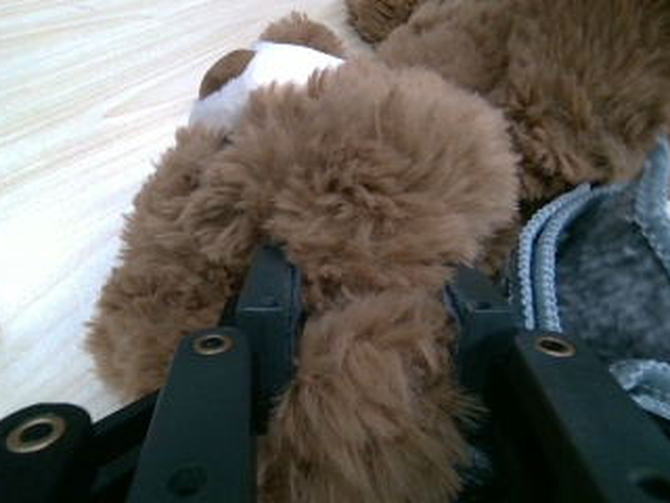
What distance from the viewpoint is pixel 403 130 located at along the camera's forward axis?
9.4cm

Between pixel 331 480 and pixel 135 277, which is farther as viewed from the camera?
pixel 135 277

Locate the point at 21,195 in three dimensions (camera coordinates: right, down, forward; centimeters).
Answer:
(-13.6, -2.4, 19.1)

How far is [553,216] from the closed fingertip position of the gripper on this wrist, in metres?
0.054

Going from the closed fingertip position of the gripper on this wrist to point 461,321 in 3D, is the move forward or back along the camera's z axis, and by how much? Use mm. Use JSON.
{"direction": "back", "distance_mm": 33}

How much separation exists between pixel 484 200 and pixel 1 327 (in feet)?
0.584

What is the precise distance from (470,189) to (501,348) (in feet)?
0.111

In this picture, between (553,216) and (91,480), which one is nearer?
(91,480)

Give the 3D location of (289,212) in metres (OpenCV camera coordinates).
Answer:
(-0.009, -0.008, 0.093)

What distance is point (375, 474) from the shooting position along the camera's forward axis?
0.251ft

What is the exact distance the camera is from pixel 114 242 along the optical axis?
0.193 m

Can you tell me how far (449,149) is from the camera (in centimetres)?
9.5

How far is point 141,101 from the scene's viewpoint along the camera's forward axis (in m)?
0.227

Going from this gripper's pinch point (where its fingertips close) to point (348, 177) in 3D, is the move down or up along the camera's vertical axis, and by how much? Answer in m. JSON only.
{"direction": "up", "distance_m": 0.023}

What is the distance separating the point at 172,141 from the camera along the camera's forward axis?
0.222 metres

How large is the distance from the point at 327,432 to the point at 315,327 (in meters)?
0.019

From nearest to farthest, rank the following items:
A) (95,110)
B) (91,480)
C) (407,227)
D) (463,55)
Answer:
1. (91,480)
2. (407,227)
3. (463,55)
4. (95,110)

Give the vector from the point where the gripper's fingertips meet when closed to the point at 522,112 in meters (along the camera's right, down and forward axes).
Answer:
(0.052, -0.050, 0.026)

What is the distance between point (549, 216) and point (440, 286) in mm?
47

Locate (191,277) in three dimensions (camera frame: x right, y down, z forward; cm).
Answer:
(-3.3, 0.6, 10.5)

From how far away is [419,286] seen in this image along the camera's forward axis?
0.089 meters

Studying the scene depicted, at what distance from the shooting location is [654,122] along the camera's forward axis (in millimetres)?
128

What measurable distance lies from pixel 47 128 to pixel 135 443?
0.646ft

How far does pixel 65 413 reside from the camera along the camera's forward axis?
5.9 cm

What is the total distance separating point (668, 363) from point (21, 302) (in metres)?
0.206

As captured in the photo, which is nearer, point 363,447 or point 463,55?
point 363,447

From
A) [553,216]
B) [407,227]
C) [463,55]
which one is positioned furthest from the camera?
[463,55]
